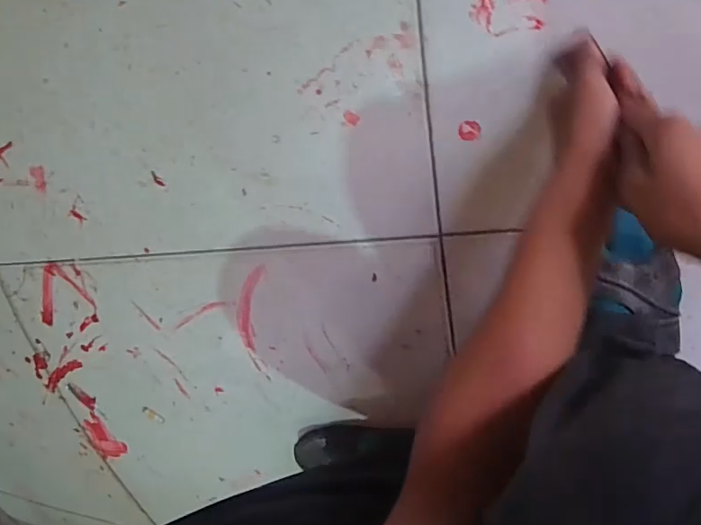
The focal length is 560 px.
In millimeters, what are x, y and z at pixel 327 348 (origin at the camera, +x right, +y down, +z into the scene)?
(-28, 95, 612)

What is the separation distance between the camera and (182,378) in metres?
0.691

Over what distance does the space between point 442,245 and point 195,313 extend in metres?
0.298

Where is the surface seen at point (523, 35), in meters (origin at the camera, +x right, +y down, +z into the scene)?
(0.132, -0.182, 0.399)

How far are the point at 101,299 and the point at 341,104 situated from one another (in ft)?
1.316

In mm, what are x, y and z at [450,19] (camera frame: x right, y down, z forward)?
(73, -193, 405)

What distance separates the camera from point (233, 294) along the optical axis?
596 millimetres

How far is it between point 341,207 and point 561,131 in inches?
8.79

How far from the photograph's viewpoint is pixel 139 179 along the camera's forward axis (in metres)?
0.535

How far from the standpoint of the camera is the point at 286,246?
1.806ft

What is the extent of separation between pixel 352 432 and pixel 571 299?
16.07 inches

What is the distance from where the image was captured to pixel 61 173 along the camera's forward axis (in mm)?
557

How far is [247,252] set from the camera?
22.15 inches

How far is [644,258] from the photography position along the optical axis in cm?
43.8

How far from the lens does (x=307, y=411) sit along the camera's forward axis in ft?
2.210

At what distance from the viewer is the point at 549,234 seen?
1.118ft
